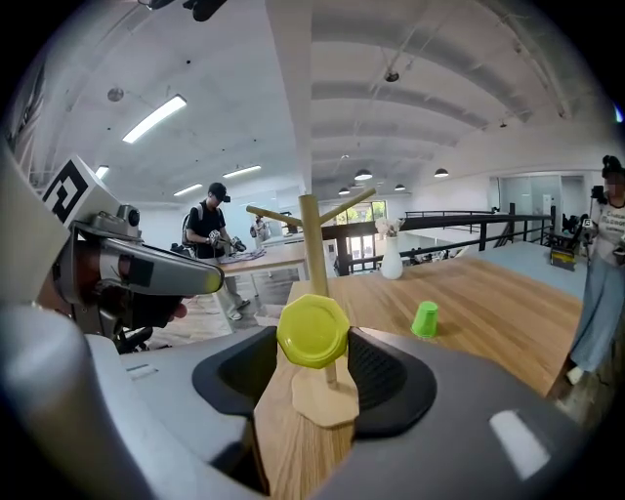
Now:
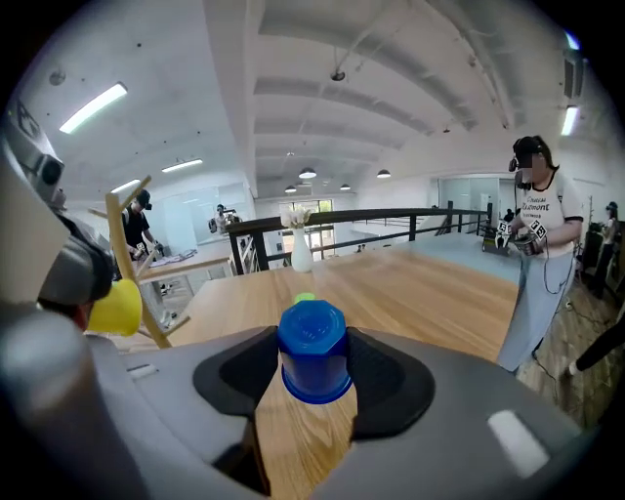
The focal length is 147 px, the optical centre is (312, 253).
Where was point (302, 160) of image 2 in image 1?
[356, 162]
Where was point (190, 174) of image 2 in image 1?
[249, 179]
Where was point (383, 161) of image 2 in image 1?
[438, 159]
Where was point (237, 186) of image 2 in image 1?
[293, 189]
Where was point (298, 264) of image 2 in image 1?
[389, 270]
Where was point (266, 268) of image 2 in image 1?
[347, 272]
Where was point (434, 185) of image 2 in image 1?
[493, 184]
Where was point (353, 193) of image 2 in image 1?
[407, 194]
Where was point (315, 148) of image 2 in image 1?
[368, 149]
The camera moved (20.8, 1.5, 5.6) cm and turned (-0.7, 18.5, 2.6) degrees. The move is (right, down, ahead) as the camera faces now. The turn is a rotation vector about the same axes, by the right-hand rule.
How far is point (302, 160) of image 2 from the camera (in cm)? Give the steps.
Same point in image 1: (356, 162)
Lens distortion: too large to triangulate
Estimated depth: about 562.5 cm
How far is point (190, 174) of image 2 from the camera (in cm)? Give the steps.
Same point in image 1: (249, 179)
Lens distortion: too large to triangulate
Estimated depth: about 375.4 cm
